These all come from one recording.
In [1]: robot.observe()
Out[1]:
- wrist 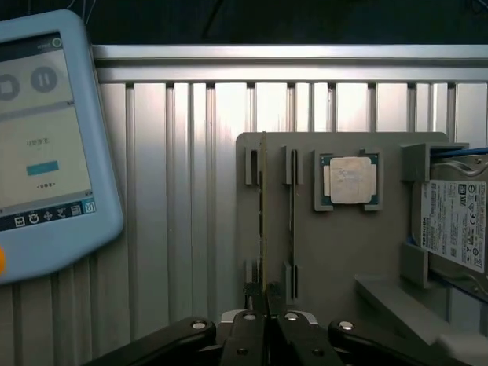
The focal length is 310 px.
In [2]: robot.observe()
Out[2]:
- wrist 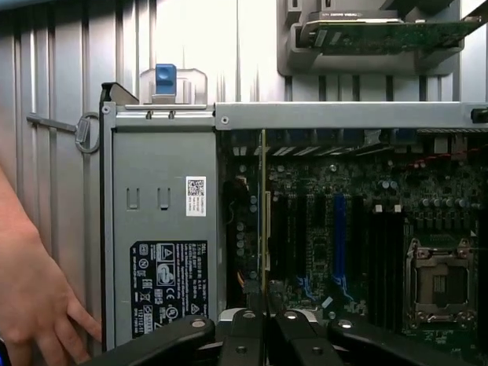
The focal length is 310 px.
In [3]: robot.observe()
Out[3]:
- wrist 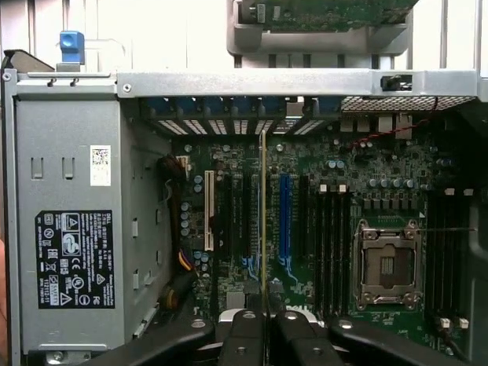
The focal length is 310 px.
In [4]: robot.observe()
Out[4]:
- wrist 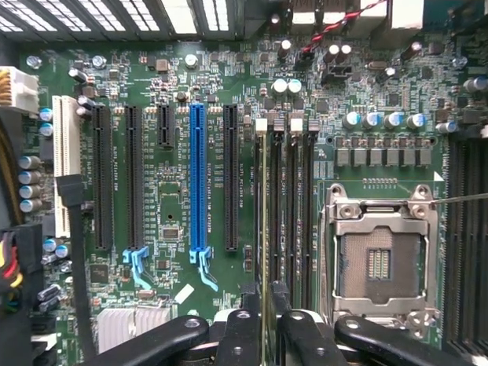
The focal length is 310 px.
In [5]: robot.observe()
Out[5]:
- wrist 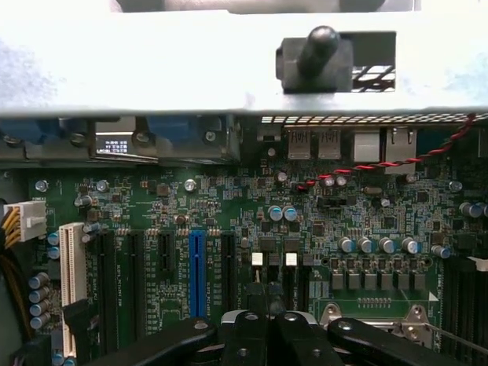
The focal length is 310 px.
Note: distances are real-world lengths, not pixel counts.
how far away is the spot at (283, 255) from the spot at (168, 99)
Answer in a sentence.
Between the spot at (168, 99) and the spot at (283, 255), the distance is 16.4 cm.
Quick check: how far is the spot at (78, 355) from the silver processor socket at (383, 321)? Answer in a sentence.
The segment joining the spot at (78, 355) and the silver processor socket at (383, 321) has a length of 19.7 cm.
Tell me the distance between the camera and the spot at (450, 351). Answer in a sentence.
The spot at (450, 351) sits 20.0 cm from the camera.
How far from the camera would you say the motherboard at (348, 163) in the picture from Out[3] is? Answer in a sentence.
The motherboard at (348, 163) in the picture from Out[3] appears at a camera distance of 34.1 cm.
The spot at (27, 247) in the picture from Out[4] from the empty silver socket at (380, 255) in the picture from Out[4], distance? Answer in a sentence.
The Euclidean distance from the spot at (27, 247) in the picture from Out[4] to the empty silver socket at (380, 255) in the picture from Out[4] measures 21.9 cm.
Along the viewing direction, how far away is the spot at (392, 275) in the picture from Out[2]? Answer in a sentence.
The estimated depth of the spot at (392, 275) in the picture from Out[2] from the camera is 34.3 cm.
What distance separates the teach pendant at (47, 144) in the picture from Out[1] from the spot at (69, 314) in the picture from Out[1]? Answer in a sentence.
In the real scene, the teach pendant at (47, 144) in the picture from Out[1] and the spot at (69, 314) in the picture from Out[1] are separated by 17.1 cm, point to point.
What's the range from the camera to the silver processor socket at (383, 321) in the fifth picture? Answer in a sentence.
The camera's distance to the silver processor socket at (383, 321) in the fifth picture comes out to 19.8 cm.
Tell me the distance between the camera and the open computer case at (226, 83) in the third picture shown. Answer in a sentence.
From the look of it, the open computer case at (226, 83) in the third picture shown is 18.9 cm from the camera.
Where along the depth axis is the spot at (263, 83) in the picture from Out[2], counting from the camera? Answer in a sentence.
The spot at (263, 83) in the picture from Out[2] is at a depth of 36.2 cm.
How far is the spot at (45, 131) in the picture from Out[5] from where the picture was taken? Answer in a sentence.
The estimated depth of the spot at (45, 131) in the picture from Out[5] from the camera is 8.4 cm.
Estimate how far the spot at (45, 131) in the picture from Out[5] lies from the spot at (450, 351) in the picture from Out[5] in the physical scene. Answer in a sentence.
The distance separating the spot at (450, 351) in the picture from Out[5] and the spot at (45, 131) in the picture from Out[5] is roughly 25.6 cm.
